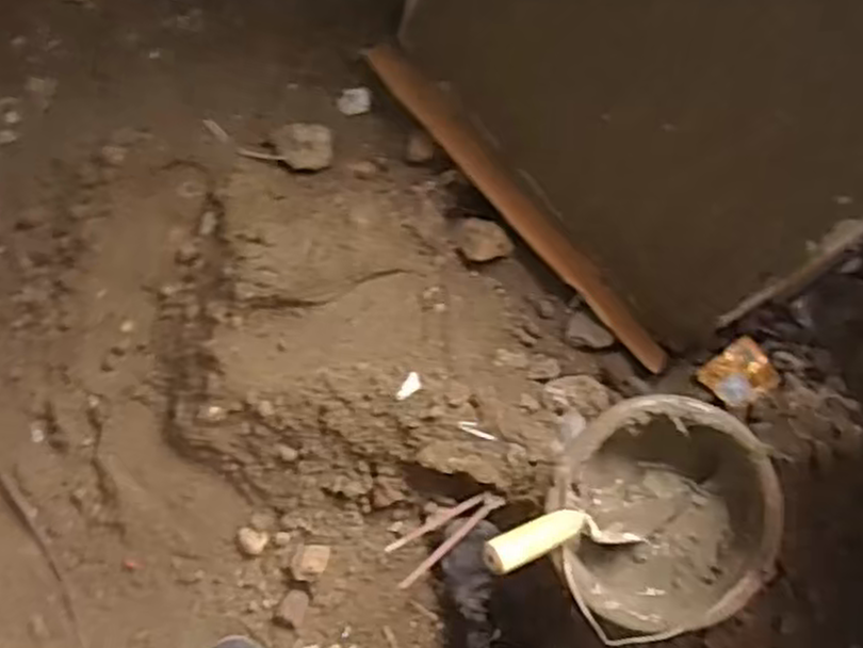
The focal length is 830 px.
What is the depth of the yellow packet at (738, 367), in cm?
109.3
